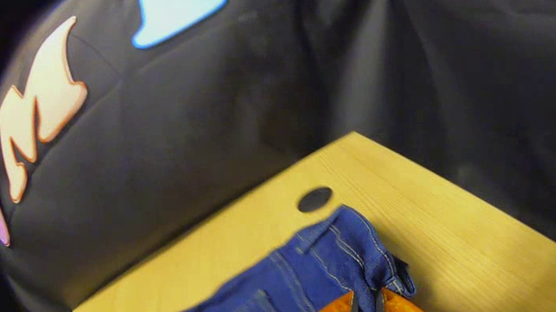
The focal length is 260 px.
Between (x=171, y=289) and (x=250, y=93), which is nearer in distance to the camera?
(x=171, y=289)

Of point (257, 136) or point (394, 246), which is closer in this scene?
point (394, 246)

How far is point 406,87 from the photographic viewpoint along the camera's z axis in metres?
0.50

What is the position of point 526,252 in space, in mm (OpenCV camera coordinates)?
(192, 86, 114)

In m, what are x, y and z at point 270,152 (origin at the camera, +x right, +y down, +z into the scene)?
(-0.015, -0.007, 0.474)

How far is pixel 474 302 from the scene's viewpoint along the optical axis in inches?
4.37

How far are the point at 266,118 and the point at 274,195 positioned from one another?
0.528ft

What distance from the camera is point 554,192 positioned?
289 mm

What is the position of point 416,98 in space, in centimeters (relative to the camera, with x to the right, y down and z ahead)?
(30.4, -16.2, 50.6)

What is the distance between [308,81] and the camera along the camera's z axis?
18.75 inches

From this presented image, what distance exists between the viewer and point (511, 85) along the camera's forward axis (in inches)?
12.15

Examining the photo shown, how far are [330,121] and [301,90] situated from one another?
9.6 cm

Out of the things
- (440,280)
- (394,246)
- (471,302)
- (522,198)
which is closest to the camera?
(471,302)

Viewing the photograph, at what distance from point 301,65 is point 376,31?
0.623ft

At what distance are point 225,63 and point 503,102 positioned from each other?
20.95 inches

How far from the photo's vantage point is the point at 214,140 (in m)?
0.44

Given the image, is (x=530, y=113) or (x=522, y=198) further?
(x=522, y=198)

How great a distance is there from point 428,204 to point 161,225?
17.95 inches

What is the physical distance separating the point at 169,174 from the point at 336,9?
1.564 feet

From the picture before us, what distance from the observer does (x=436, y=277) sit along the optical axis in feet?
0.48

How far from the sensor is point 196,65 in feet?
1.31

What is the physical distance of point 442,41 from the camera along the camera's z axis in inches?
15.21

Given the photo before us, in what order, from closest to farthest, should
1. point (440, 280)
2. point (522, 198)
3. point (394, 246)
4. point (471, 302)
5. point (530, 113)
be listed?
1. point (471, 302)
2. point (440, 280)
3. point (394, 246)
4. point (530, 113)
5. point (522, 198)
